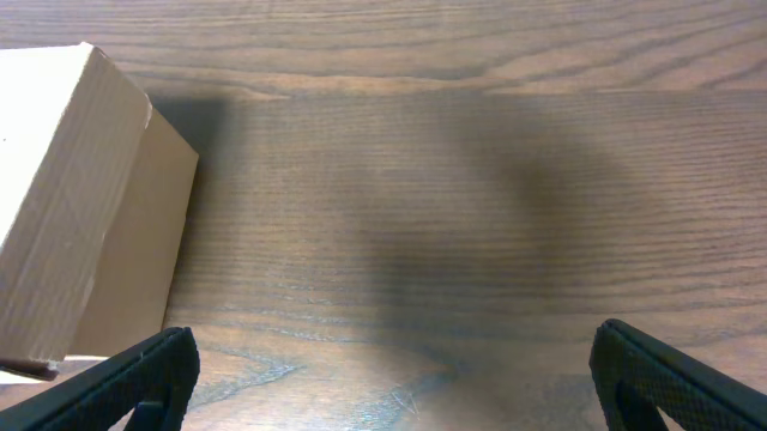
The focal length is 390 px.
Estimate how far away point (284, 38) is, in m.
0.303
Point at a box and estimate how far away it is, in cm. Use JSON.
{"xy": [100, 162], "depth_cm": 16.6}
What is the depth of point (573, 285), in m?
0.213
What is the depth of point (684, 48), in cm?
27.2
